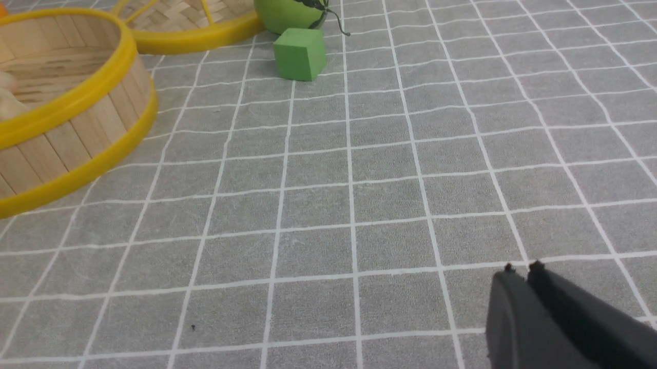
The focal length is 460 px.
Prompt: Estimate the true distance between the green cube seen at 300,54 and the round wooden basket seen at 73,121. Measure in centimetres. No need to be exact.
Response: Approximately 19 centimeters.

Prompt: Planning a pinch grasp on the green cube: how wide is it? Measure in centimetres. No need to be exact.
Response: Approximately 5 centimeters.

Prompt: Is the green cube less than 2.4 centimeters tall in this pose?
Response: Nope.

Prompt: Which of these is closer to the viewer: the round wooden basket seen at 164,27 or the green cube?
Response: The green cube.

